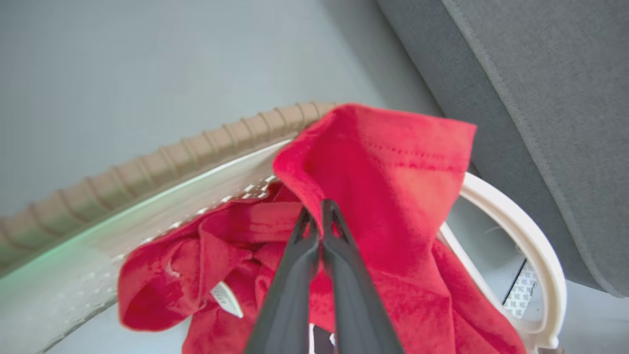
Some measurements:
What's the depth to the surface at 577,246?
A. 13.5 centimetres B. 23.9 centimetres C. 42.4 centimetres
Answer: B.
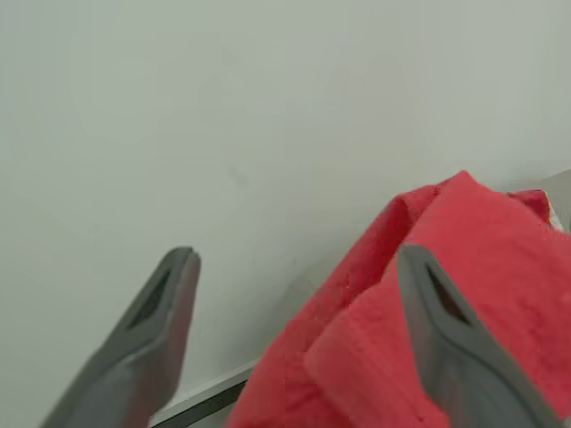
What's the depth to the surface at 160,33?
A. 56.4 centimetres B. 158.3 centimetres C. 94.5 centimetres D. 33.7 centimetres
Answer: A.
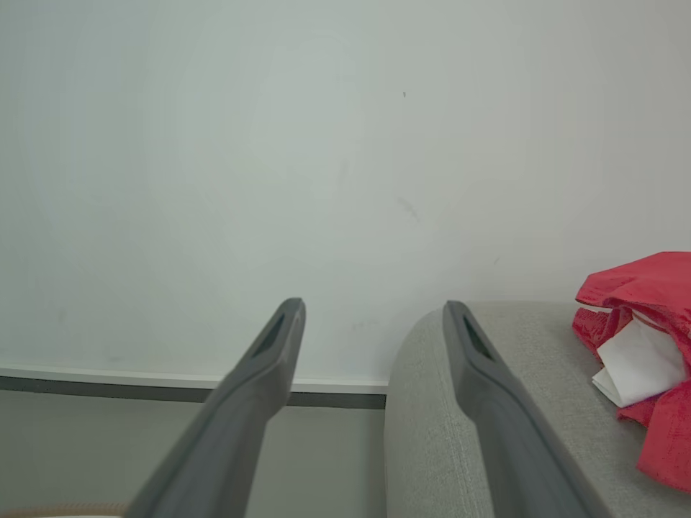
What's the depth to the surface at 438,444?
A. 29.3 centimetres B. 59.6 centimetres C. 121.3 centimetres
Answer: A.
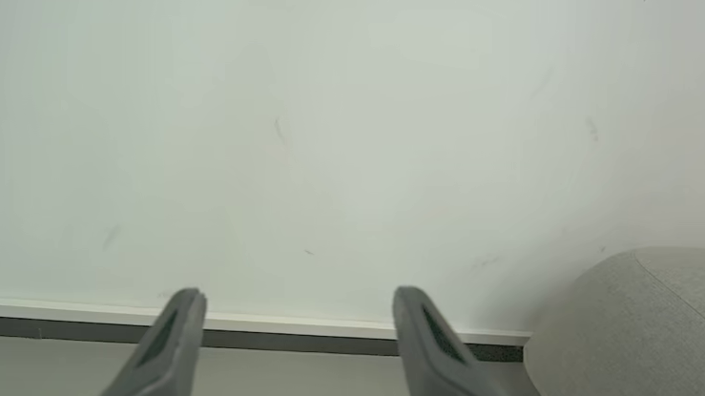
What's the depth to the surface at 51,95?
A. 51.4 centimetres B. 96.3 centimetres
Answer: A.
